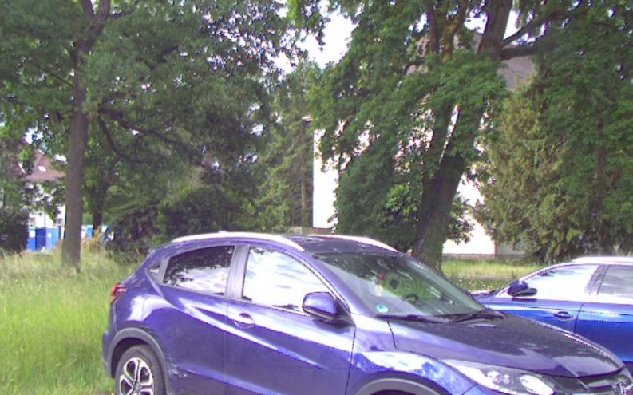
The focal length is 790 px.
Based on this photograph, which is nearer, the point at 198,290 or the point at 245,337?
the point at 245,337

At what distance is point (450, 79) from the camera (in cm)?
2383

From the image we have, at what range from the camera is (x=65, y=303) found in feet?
27.4

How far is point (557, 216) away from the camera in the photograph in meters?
43.0

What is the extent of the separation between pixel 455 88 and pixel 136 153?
12.0 metres

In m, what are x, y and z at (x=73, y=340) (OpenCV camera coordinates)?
(-2.43, 1.37, 7.60)

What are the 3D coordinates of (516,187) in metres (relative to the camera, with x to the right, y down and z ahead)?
(10.63, -0.43, 45.22)

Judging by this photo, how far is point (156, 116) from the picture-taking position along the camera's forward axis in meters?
29.4

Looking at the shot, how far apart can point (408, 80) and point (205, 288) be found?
65.1 ft

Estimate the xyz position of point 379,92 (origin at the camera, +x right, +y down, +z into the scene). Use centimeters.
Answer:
(214, -357, 2902)

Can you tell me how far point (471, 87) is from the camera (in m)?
23.4

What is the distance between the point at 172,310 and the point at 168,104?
825 inches

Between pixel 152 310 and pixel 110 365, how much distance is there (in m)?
0.82

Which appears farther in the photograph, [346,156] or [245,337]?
[346,156]

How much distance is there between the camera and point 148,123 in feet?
85.4

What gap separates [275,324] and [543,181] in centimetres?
4217

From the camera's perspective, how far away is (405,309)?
211 inches

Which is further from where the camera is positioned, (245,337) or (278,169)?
(278,169)

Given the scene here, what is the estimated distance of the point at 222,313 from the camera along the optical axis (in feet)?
18.7

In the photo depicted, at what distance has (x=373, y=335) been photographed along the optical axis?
489 cm

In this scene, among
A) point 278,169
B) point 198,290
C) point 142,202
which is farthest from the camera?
point 278,169

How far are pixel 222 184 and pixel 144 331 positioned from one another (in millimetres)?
22988

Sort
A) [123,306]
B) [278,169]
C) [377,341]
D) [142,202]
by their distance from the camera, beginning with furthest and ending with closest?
[278,169] > [142,202] > [123,306] > [377,341]
